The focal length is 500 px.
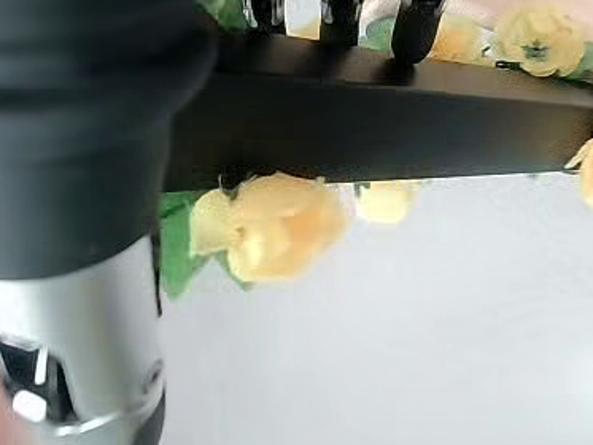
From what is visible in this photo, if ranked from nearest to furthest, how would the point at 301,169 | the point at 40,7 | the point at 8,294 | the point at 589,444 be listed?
1. the point at 40,7
2. the point at 8,294
3. the point at 301,169
4. the point at 589,444

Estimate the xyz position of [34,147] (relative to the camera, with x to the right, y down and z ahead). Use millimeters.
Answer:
(-32, -9, 59)

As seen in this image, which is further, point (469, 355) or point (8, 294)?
point (469, 355)

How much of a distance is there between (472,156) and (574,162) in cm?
11.6

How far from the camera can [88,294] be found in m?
0.078

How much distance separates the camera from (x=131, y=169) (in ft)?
0.227

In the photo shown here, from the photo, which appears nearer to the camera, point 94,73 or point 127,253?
point 94,73

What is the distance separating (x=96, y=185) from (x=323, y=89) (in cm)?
11.1

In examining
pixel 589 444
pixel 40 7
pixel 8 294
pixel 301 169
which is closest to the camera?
pixel 40 7

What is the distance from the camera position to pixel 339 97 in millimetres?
170

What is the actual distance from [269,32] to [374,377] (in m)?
1.035

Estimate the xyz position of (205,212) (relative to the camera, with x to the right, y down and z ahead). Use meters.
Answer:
(-0.030, -0.003, 0.164)

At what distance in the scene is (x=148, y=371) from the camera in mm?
99

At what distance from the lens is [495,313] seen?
94.2 cm

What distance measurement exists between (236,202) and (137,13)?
109mm

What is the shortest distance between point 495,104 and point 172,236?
15.2 centimetres

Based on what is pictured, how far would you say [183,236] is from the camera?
0.216 meters

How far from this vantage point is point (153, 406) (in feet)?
0.349

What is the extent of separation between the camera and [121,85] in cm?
5.9

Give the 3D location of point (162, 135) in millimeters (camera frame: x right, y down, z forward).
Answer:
(-19, -13, 71)

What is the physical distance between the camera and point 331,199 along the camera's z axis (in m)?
0.176
